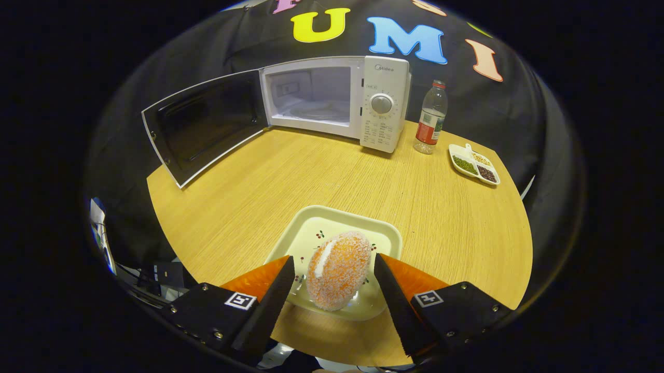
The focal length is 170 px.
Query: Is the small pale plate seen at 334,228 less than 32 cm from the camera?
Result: yes
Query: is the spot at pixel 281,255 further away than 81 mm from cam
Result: yes
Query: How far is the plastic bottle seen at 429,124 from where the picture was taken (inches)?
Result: 12.3 in
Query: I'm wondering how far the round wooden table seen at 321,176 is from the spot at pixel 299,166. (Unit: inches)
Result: 2.4 in
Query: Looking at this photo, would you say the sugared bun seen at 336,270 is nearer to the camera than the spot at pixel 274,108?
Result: yes
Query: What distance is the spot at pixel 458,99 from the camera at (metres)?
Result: 0.433 m
